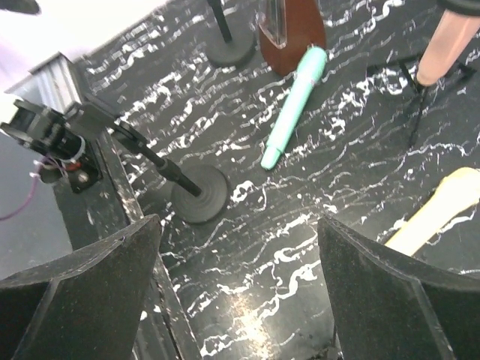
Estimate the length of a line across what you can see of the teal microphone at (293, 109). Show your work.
Real size ~ 23.6 cm
Endpoints: (269, 169), (319, 47)
Apparent size = sqrt((319 - 269)**2 + (169 - 47)**2) = 132 px
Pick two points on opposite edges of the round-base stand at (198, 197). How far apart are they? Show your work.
Real size ~ 10.7 cm
Endpoints: (183, 220), (218, 169)
Apparent size = sqrt((218 - 183)**2 + (220 - 169)**2) = 62 px
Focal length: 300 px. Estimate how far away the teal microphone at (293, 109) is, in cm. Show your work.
Depth = focal length * real size / apparent size = 300 * 23.6 / 132 = 53.6 cm
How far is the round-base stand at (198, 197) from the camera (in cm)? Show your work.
Depth = focal length * real size / apparent size = 300 * 10.7 / 62 = 51.8 cm
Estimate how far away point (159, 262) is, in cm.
50.8
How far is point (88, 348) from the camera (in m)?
0.081
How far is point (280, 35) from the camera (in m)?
0.507
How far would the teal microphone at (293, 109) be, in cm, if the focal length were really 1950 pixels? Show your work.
Depth = focal length * real size / apparent size = 1950 * 23.6 / 132 = 348.6 cm
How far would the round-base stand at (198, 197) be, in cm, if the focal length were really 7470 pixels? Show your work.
Depth = focal length * real size / apparent size = 7470 * 10.7 / 62 = 1289.2 cm
